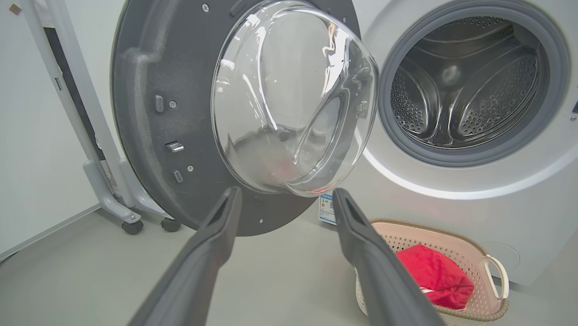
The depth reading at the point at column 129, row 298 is 46 cm.
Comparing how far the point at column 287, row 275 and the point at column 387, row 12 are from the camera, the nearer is the point at column 387, row 12.
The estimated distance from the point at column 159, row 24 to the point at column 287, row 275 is 56 cm.
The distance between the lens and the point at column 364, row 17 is 47 cm.
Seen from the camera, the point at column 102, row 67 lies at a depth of 65 cm.
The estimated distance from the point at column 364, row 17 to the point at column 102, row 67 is 72 cm.
